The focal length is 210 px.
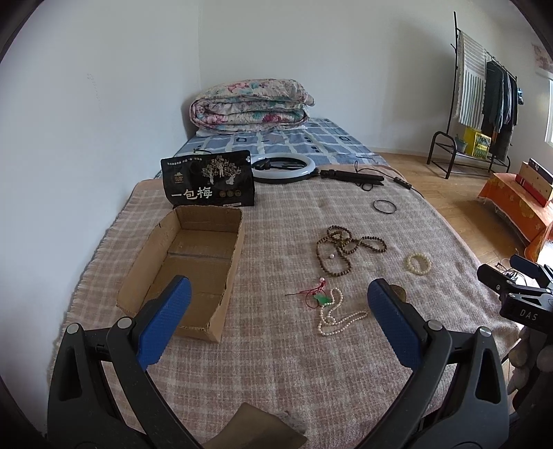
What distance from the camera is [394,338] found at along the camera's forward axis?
0.240 feet

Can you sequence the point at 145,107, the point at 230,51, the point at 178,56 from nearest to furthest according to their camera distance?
the point at 145,107, the point at 178,56, the point at 230,51

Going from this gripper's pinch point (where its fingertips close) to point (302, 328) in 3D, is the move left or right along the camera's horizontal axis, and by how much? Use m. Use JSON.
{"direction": "right", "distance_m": 0.039}

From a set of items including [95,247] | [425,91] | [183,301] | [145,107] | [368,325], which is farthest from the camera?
[425,91]

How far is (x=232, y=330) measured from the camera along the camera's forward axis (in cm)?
28.7

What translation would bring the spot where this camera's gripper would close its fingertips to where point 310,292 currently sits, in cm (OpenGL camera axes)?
(5.6, -9.0, -20.8)

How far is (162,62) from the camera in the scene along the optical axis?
70.8cm

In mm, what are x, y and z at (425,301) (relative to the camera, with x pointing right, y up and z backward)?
(273, -153, -299)

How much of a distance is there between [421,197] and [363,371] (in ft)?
1.88

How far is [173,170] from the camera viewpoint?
1.595 ft

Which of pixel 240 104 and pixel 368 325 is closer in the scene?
pixel 368 325

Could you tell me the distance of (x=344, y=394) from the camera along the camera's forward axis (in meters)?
0.20

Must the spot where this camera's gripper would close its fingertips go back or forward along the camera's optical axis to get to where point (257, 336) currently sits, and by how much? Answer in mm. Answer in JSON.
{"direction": "forward", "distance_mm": 150}

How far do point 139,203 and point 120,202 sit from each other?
0.234 ft

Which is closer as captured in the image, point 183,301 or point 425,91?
point 183,301

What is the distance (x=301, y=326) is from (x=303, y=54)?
1.79 meters

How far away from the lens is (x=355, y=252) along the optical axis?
409 mm

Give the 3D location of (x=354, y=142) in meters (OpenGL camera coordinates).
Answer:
(0.435, 0.426, -1.091)

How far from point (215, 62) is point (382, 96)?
1462 millimetres

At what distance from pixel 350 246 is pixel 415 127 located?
2039 millimetres

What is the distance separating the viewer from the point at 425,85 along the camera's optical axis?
1.41 metres

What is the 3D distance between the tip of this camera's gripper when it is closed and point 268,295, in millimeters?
228

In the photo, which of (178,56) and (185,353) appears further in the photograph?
(178,56)

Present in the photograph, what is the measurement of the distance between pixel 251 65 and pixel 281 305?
1685 millimetres

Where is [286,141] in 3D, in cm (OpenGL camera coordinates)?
(4.6, 39.2, -105.2)

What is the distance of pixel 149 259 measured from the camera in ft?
1.13

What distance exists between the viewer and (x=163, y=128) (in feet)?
2.79
